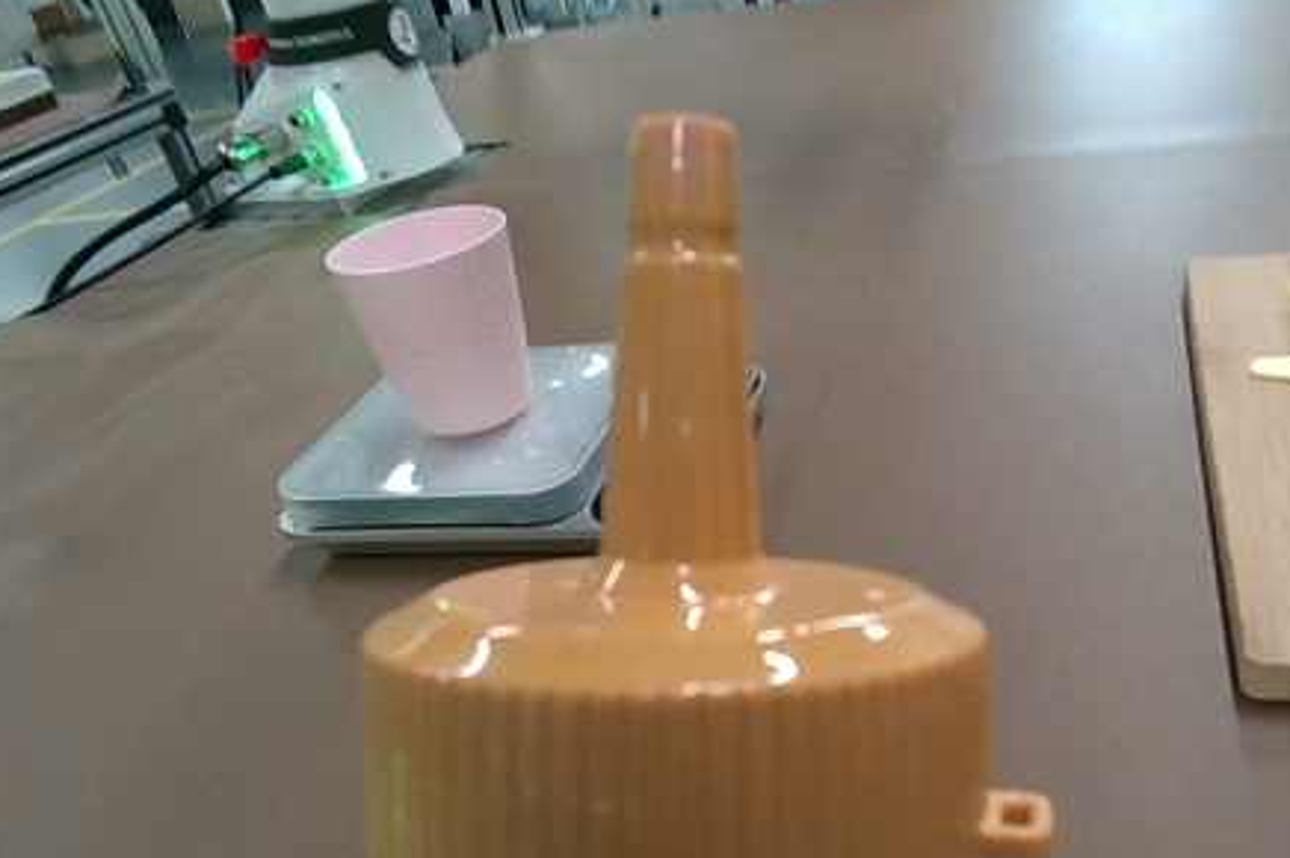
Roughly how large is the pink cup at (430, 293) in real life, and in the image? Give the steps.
Real span ≈ 10.3 cm
Edges: (409, 218), (471, 434)
Span in the image = √((471 - 409)² + (434 - 218)²) = 225 px
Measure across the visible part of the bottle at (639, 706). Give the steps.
Real span ≈ 4.7 cm
Edges: (369, 714), (987, 698)
Span in the image = √((987 - 369)² + (714 - 698)²) = 618 px
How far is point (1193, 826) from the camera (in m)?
0.328
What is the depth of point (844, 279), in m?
0.700
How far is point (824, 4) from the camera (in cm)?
147.5
